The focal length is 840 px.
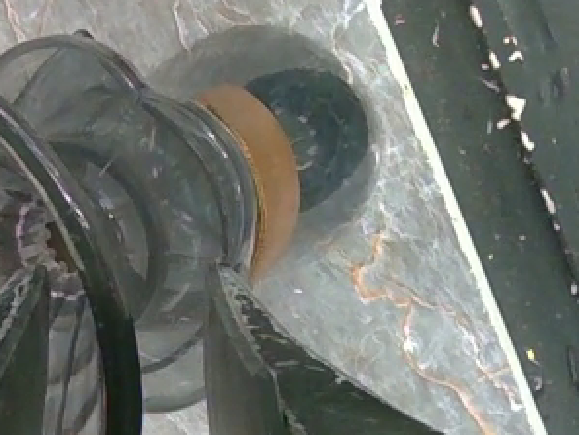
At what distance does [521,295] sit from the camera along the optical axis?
30.8cm

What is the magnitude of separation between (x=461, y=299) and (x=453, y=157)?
51 mm

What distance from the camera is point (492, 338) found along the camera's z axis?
1.027 ft

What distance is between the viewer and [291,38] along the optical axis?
0.30 meters

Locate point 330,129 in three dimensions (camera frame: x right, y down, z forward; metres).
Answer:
(0.012, -0.030, 0.288)

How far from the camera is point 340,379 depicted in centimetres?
9.7

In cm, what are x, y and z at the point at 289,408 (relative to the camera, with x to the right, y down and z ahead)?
(0.0, 1.9, 8.6)

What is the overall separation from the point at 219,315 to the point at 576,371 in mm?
219

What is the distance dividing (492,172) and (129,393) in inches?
7.70

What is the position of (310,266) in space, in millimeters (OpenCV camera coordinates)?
(6, 18, 326)

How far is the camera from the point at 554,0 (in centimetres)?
27.9

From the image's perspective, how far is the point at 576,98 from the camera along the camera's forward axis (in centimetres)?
28.4

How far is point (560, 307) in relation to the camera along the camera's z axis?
12.01 inches

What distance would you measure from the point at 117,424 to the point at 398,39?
0.20 metres

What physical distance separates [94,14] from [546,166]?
17.5 centimetres

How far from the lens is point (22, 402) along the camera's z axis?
87 millimetres

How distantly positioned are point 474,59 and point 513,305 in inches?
3.37

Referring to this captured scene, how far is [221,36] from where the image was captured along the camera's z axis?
307 millimetres
